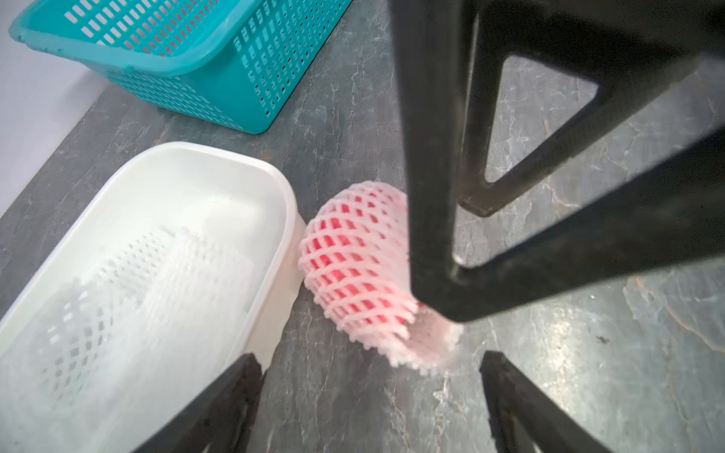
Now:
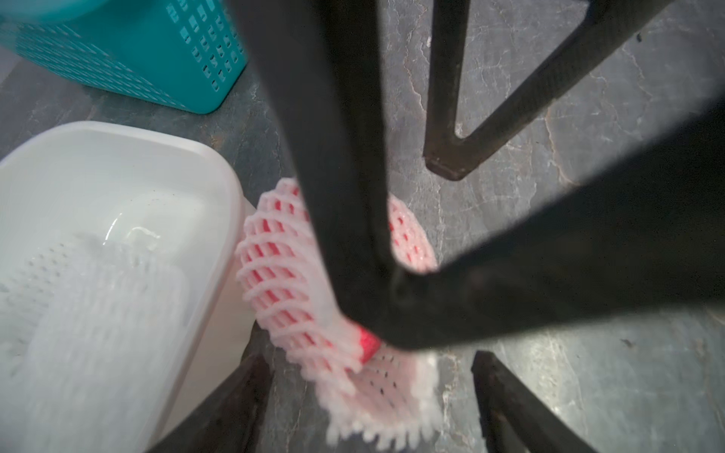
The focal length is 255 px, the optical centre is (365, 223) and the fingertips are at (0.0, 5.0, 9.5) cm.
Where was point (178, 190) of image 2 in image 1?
[238, 195]
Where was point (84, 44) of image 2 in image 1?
[180, 84]
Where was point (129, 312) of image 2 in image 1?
[217, 281]
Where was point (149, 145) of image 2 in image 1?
[226, 162]
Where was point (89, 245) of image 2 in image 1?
[186, 233]
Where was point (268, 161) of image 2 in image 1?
[307, 175]
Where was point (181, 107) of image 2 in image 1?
[239, 129]
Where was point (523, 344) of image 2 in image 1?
[512, 335]
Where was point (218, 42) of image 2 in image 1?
[272, 78]
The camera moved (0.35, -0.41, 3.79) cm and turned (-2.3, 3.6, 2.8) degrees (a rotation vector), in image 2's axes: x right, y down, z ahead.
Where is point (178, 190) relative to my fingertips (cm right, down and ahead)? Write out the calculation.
Match in image 1: (238, 195)
Lens distortion: small
Without the rotation = (238, 195) rotated by (2.3, -3.6, -2.8) degrees = (215, 190)
Parallax in x = 215 − 178 = 37 px
Pixels from centre = 215 − 365 = -150 px
Depth = (focal length × move right − pixels from centre × move ahead) / parallax = (255 × 0.35 − (-150) × 3.79) / 37 = (89.25 − (-568.5)) / 37 = 657.75 / 37 = 17.8 cm
Right of the camera ≈ -13.1 cm
Down from the camera ≈ -2.1 cm
From the fingertips = (right, down, depth) − fingertips = (-13.1, -2.1, 17.8) − (0.0, 5.0, 9.5) = (-13.1, -7.1, 8.3) cm
If I closed now, would that point be between the fingertips? no
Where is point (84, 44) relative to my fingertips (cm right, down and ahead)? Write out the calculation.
Match in image 1: (180, 84)
Lens distortion: small
Without the rotation = (180, 84) rotated by (2.3, -3.6, -2.8) degrees = (142, 73)
Parallax in x = 142 − 84 = 58 px
Pixels from centre = 142 − 365 = -223 px
Depth = (focal length × move right − pixels from centre × move ahead) / parallax = (255 × 0.35 − (-223) × 3.79) / 58 = (89.25 − (-845.17)) / 58 = 934.42 / 58 = 16.1 cm
Right of the camera ≈ -17.8 cm
Down from the camera ≈ -10.6 cm
From the fingertips = (right, down, depth) − fingertips = (-17.8, -10.6, 16.1) − (0.0, 5.0, 9.5) = (-17.8, -15.6, 6.6) cm
If I closed now, would that point be between the fingertips? no
